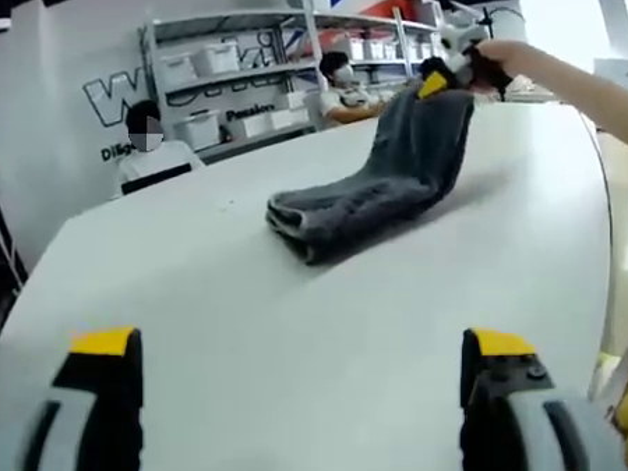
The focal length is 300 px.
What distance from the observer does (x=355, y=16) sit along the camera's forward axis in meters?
2.692

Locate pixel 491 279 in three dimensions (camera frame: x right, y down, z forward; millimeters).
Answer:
(160, 44, 230)

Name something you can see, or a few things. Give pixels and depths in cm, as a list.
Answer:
- white table (295, 337): 22.8 cm
- grey fluffy towel (370, 186): 39.4 cm

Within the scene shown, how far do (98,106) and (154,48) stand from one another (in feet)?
2.258

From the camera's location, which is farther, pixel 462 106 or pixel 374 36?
pixel 374 36

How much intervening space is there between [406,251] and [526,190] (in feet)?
0.816

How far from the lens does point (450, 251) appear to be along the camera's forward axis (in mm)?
287

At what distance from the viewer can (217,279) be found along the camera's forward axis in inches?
12.96

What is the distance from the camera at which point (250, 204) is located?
22.25 inches

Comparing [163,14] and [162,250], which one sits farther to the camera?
[163,14]

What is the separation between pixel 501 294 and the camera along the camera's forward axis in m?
0.210

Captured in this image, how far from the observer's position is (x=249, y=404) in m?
0.173

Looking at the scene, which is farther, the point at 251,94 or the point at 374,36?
the point at 374,36

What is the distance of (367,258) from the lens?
313 mm

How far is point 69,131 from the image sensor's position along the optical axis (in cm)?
169.0

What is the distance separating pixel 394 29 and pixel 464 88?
4167 mm

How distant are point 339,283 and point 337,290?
11mm

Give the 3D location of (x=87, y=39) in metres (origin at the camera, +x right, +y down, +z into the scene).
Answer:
(-2.002, -1.605, 1.542)
